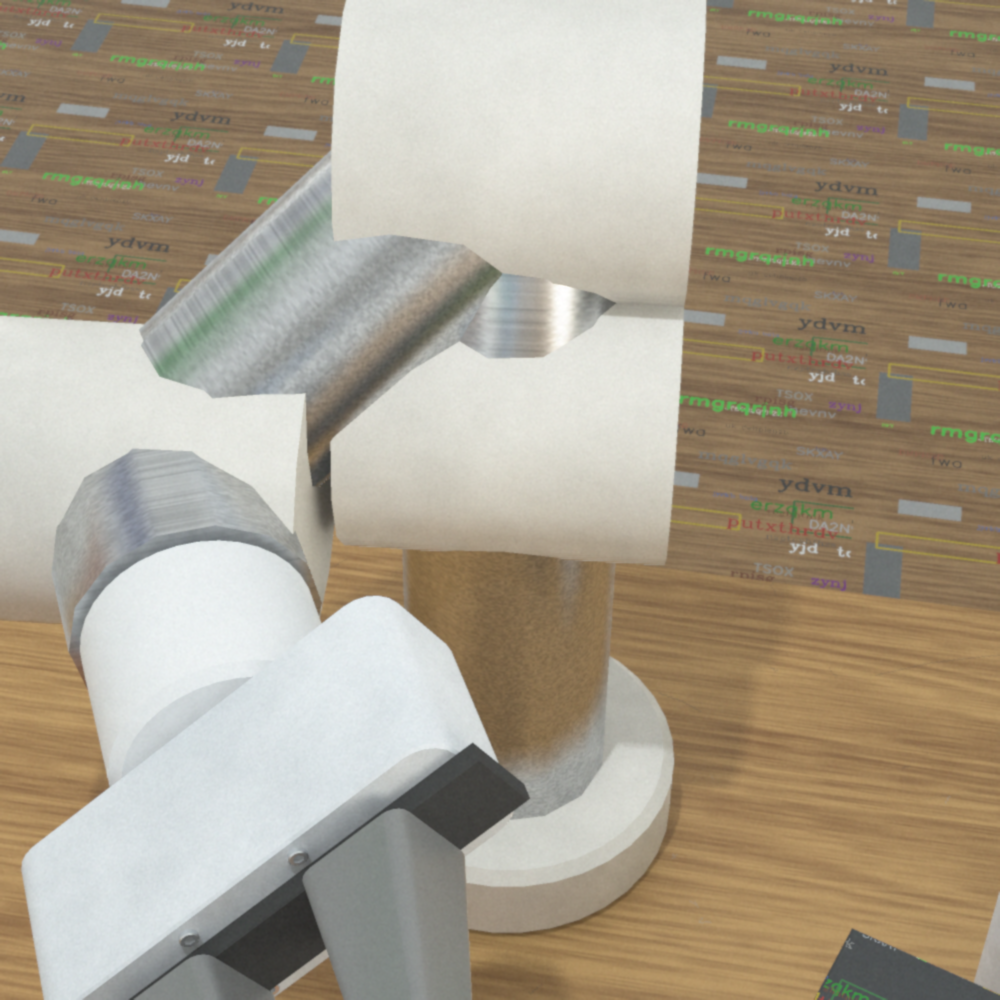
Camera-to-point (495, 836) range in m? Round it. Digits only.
0.75
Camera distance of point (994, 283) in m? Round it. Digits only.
2.05
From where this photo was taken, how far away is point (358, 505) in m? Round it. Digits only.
0.64
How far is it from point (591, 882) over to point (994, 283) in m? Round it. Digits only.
1.42
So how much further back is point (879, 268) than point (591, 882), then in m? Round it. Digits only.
1.32
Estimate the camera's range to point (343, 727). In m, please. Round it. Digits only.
0.51
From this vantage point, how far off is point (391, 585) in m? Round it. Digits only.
0.88
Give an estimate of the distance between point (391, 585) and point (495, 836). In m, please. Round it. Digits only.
0.16
